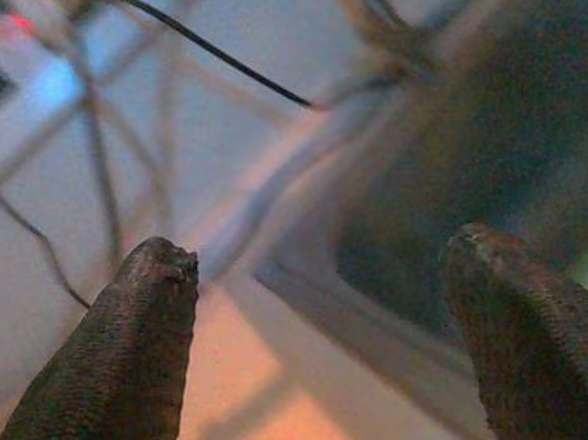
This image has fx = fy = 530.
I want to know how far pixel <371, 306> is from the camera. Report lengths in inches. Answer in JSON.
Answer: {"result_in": 12.4}
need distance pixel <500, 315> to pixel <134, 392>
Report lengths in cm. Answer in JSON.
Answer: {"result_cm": 5.5}
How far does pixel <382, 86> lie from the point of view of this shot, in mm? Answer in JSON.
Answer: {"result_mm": 541}
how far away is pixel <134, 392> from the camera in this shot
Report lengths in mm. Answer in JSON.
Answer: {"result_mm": 69}
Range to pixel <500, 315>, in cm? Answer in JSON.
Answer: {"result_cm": 8.2}
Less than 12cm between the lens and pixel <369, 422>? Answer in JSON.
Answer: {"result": false}
